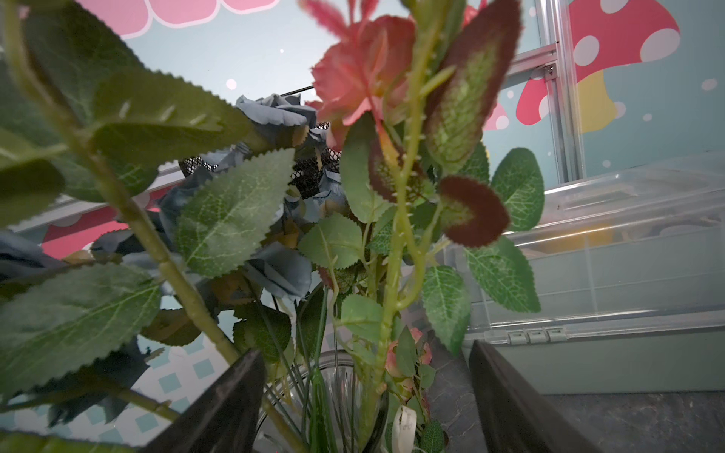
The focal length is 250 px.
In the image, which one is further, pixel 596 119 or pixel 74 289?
pixel 596 119

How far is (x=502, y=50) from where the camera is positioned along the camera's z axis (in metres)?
0.058

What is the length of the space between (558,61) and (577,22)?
0.205ft

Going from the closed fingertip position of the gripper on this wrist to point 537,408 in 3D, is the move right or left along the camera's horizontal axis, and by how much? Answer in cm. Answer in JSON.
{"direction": "right", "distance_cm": 4.3}

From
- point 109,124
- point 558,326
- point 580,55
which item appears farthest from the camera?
point 580,55

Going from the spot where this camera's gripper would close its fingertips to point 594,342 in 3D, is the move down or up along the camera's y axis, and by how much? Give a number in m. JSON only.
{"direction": "down", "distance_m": 0.075}

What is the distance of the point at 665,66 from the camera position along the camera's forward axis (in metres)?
0.395

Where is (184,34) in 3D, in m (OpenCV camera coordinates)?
(-0.294, -0.280, 0.408)

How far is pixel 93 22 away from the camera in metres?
0.080

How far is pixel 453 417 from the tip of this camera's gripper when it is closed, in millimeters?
340

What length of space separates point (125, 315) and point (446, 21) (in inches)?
5.11

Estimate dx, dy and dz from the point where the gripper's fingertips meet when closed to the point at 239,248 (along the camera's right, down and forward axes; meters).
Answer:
(-0.049, -0.040, 0.002)

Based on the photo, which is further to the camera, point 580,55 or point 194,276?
point 580,55

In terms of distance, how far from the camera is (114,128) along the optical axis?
7.2 cm

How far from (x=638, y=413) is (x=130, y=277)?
475mm

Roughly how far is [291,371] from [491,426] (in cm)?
13.3

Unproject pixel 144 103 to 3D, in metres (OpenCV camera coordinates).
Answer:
(-0.067, -0.033, 0.076)

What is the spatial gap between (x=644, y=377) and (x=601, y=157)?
1.355 ft

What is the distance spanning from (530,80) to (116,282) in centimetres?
70.1

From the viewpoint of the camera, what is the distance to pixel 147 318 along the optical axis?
8.8cm

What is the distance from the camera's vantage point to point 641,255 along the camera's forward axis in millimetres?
260

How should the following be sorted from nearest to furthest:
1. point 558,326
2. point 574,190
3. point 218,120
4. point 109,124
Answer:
point 109,124, point 218,120, point 558,326, point 574,190

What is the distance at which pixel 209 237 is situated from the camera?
0.097 metres

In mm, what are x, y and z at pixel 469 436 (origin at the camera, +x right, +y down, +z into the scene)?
(129, 254, 316)

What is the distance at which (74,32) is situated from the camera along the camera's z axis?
77 millimetres

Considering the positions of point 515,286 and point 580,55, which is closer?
point 515,286

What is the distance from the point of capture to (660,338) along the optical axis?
0.850 feet
